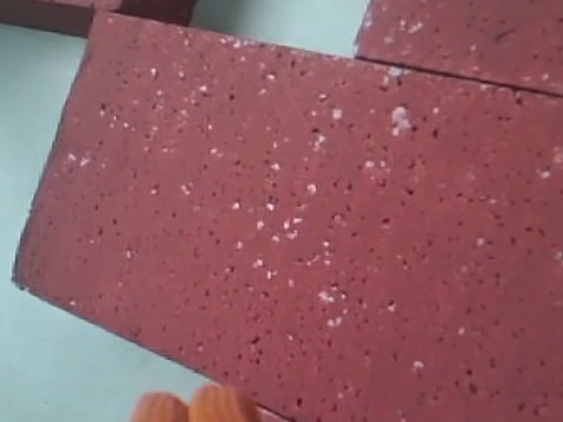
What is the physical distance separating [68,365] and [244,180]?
140mm

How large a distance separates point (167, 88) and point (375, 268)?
106 millimetres

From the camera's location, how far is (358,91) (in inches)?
10.84

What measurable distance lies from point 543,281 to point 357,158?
0.07 m

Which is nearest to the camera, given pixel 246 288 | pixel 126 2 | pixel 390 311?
pixel 390 311

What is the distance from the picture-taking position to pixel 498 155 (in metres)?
0.25

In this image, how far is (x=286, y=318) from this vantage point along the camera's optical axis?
27.1 cm

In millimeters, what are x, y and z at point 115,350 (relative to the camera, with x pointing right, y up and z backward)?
(-73, -61, -357)

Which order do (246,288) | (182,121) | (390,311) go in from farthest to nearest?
(182,121) > (246,288) > (390,311)

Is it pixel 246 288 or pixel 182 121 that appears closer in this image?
pixel 246 288

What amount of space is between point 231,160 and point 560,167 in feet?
0.35

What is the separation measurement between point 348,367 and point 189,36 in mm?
135

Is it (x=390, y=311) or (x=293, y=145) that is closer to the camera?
(x=390, y=311)

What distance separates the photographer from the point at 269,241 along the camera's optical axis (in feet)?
0.91

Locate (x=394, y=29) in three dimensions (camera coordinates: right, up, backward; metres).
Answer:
(0.036, 0.058, -0.275)

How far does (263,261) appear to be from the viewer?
0.28 metres

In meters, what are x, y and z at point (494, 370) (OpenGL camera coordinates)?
(0.060, -0.045, -0.241)

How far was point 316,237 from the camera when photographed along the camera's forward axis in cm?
27.2

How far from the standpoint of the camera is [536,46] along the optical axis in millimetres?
255

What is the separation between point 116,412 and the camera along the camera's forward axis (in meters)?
0.35

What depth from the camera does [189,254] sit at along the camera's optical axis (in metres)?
0.29

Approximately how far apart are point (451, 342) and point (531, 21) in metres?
0.10
